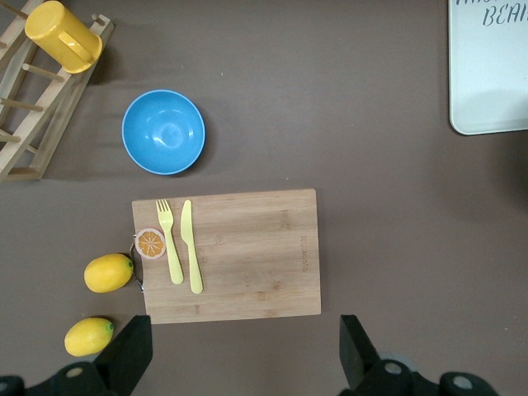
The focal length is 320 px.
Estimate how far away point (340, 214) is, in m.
0.585
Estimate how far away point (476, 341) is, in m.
0.618
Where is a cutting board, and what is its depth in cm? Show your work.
Position in the image: (232, 256)
Edge pixels: (142, 263), (318, 251)
Span in pixels = sqrt((318 - 142)^2 + (263 - 251)^2) = 176 px
True span: about 32.4 cm
Depth = focal length * true span / span in pixels = 320 * 32.4 / 176 = 58.9 cm
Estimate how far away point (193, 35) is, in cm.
54.6
